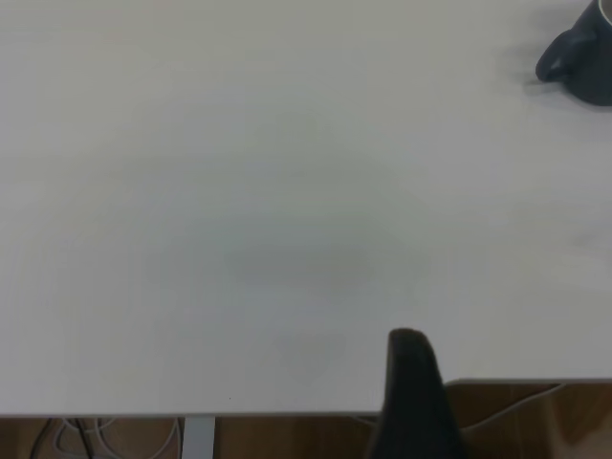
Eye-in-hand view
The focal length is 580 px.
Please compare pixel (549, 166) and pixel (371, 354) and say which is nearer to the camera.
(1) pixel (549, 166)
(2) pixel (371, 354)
2
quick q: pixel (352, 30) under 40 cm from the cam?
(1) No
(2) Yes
1
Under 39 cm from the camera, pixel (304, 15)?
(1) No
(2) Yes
1
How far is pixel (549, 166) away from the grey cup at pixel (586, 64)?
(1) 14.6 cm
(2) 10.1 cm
2
